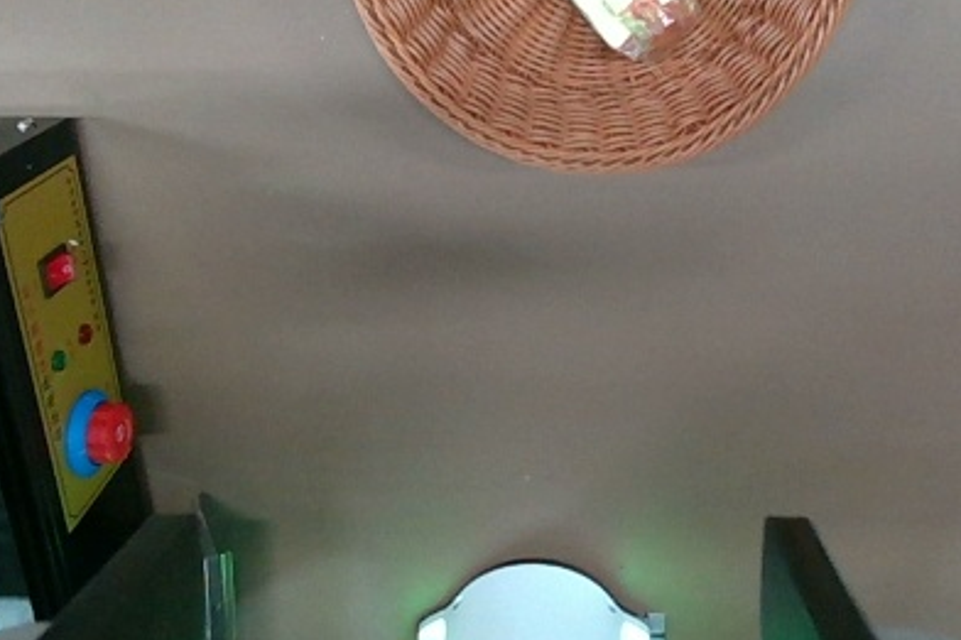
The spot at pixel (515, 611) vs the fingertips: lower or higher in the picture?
Lower
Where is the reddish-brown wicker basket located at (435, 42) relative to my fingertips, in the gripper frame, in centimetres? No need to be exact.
6 centimetres left, 9 centimetres up, 43 centimetres forward
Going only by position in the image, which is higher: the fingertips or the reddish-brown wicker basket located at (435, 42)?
The reddish-brown wicker basket located at (435, 42)
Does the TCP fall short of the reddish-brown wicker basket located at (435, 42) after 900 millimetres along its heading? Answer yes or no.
No
